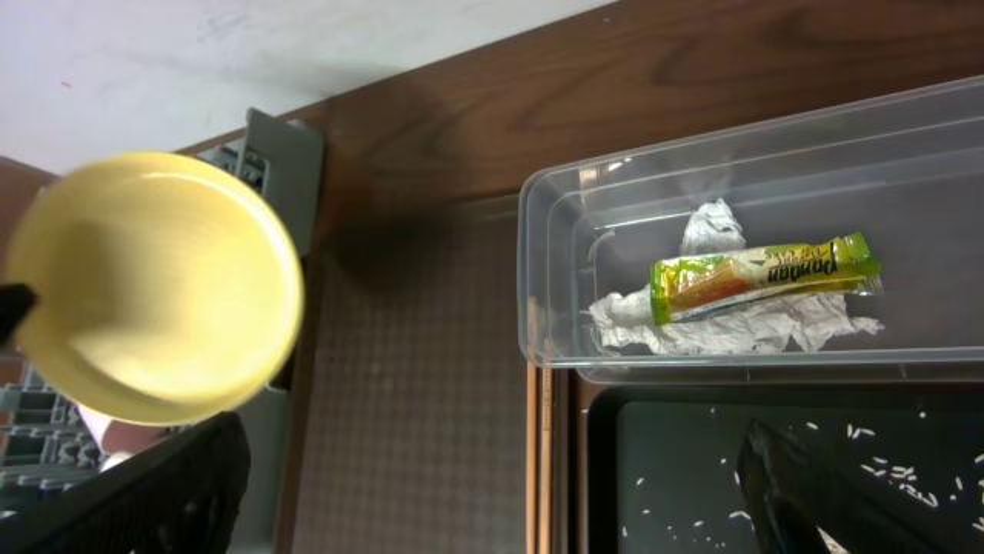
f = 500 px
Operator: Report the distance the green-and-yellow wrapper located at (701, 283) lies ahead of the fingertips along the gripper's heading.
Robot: 22.9 cm
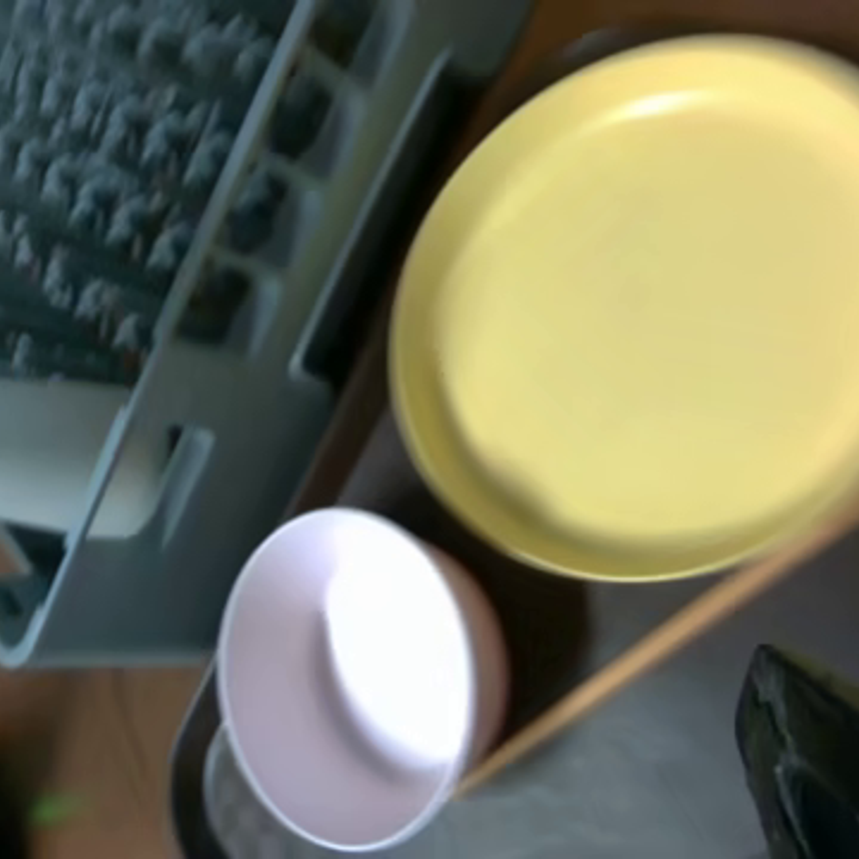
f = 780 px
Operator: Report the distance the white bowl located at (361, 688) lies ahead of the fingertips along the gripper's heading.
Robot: 18.0 cm
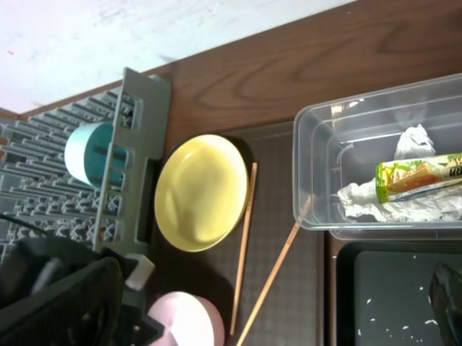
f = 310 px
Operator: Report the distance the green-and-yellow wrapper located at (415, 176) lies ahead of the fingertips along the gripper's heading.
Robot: 22.7 cm
